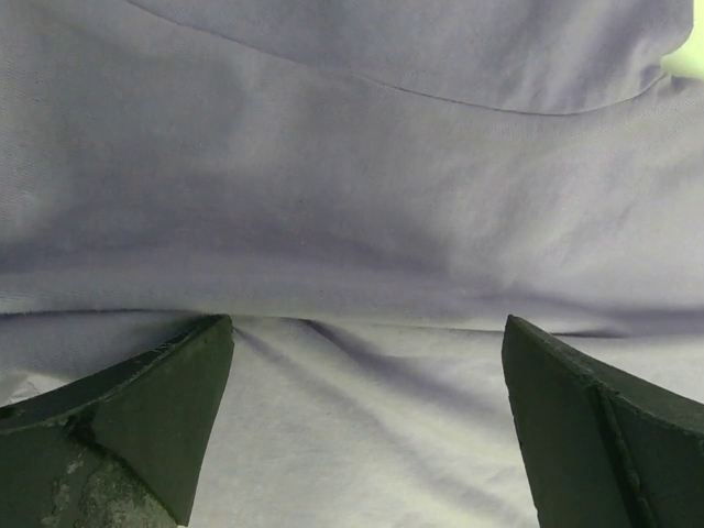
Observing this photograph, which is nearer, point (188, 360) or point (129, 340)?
point (188, 360)

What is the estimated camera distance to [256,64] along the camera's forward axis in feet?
0.41

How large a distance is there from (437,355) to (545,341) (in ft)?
0.24

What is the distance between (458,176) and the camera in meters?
0.16

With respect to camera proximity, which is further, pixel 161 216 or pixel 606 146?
pixel 606 146

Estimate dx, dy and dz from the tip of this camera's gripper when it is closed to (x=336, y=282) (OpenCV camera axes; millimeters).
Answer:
(-9, -13, 6)

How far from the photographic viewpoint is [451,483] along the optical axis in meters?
0.22

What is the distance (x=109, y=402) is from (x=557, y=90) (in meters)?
0.15

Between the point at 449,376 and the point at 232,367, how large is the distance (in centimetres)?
8.7

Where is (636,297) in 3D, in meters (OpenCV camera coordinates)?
(0.128, 0.015, 0.208)

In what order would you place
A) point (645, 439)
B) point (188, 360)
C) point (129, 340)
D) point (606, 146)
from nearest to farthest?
point (645, 439)
point (188, 360)
point (129, 340)
point (606, 146)

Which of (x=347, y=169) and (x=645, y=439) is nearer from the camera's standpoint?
(x=645, y=439)

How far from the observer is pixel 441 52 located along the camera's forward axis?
139 mm

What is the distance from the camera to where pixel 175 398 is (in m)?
0.11

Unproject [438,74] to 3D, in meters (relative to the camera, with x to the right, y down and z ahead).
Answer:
(0.026, -0.057, 0.141)

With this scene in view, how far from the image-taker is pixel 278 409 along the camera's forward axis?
0.17 m

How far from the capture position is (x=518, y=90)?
150 mm

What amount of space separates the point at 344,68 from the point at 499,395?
5.91 inches

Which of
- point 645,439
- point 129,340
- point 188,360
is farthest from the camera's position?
point 129,340

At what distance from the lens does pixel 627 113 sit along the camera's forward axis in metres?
0.17

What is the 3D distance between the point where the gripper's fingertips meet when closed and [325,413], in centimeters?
5.2

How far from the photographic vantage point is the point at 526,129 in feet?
0.52

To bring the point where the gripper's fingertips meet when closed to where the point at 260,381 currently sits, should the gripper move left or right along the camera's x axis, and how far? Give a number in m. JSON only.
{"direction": "left", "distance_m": 0.036}

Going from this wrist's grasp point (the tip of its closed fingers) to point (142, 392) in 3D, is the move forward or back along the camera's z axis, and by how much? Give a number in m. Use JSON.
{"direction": "back", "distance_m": 0.058}

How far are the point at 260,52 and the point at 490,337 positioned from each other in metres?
0.13

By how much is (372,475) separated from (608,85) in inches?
6.98

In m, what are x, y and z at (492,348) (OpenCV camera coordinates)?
(0.058, 0.034, 0.192)
